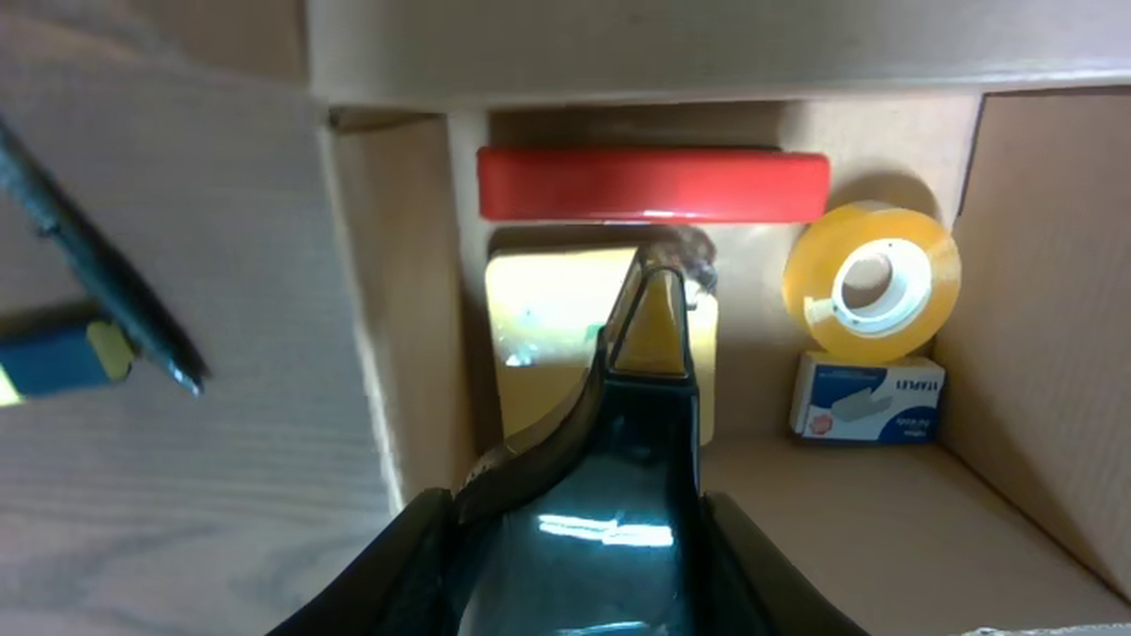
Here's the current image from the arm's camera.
If the robot picked up the small white box at (861, 403), would it need to carry it left or right to reach the red bar at (658, 186)?
left
Which way along the image's horizontal axis does the red bar at (658, 186) need to go to meet the tape roll at (870, 230)? Reply with left or right.
right
Which way in the image, up or down, should the robot move the small white box at (861, 403) to put it at the tape roll at (870, 230)?
up
